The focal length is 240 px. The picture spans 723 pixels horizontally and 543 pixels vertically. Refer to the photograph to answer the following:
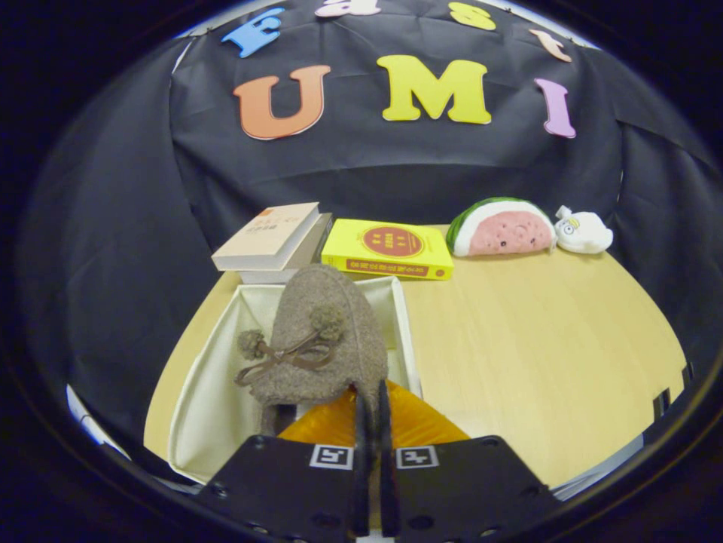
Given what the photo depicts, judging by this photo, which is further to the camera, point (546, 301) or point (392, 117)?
point (392, 117)

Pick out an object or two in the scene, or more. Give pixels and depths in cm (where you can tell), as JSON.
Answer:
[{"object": "brown shoe", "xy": [319, 338]}, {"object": "open storage box", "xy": [211, 391], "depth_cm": 17.8}]

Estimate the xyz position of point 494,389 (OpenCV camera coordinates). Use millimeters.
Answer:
(178, 186, 258)

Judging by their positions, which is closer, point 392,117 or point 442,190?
point 392,117

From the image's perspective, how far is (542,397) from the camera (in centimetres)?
21.9

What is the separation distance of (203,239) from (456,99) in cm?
109.1

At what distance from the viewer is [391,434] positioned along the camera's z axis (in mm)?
77

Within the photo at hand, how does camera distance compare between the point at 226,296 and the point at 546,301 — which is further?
the point at 226,296

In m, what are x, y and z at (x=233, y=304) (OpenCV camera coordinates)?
(-0.153, 0.043, 0.259)

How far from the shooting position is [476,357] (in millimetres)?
316

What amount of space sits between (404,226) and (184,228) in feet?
2.656

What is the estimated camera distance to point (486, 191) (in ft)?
2.428

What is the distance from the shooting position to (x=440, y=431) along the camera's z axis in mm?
76

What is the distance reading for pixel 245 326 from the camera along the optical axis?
0.268 meters

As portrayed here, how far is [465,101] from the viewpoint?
545 mm

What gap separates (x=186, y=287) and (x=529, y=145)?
1422 mm

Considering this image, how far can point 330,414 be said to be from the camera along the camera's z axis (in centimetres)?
10.0

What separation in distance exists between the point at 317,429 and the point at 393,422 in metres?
0.034
